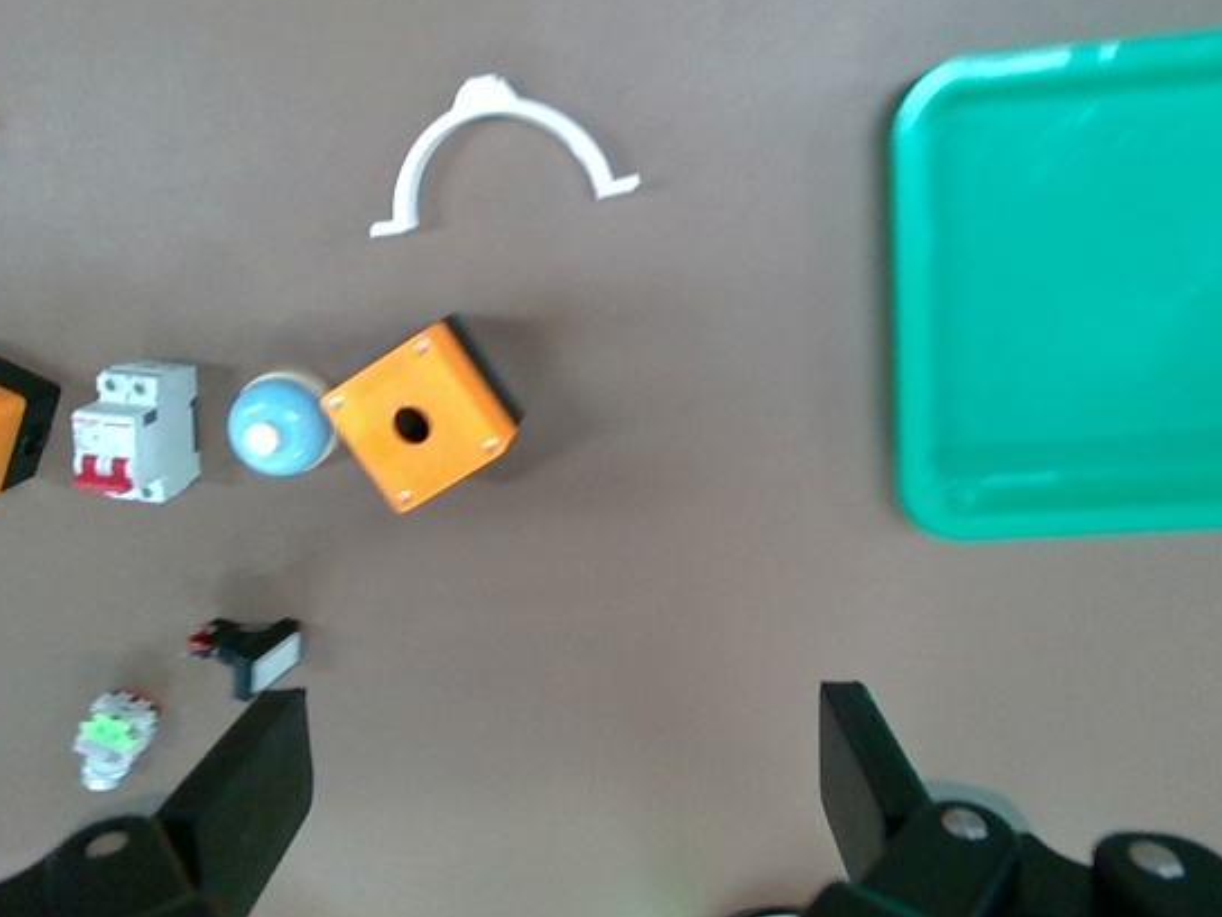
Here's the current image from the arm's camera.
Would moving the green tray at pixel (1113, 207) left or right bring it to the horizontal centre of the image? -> left
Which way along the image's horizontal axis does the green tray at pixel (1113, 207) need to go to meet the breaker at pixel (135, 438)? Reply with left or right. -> left
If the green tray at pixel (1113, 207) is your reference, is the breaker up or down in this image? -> down
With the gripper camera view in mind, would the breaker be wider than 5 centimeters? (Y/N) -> Y
